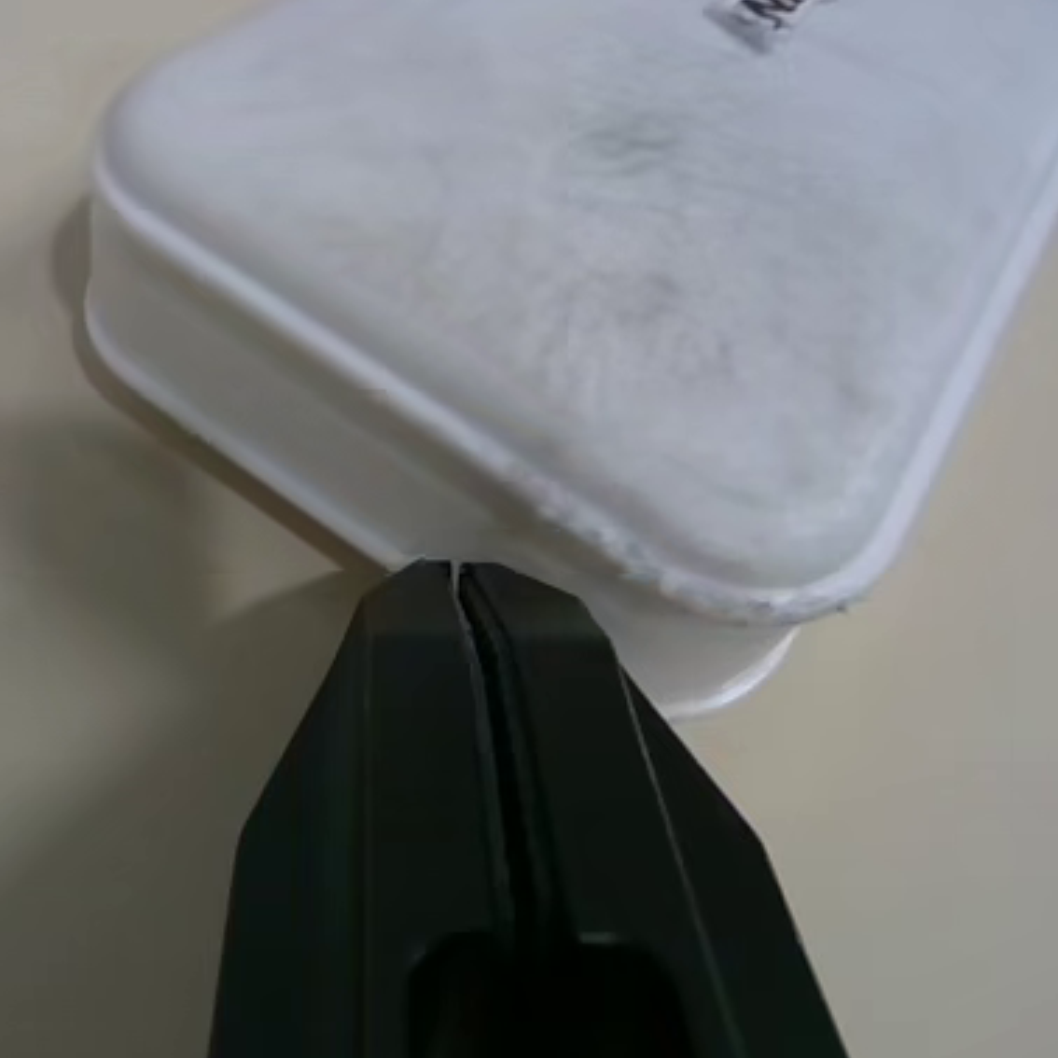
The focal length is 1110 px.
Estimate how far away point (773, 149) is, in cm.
11.8
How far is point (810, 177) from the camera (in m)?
0.116
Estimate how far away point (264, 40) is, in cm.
11.3
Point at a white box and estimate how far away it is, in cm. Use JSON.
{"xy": [589, 242], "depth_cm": 10.4}
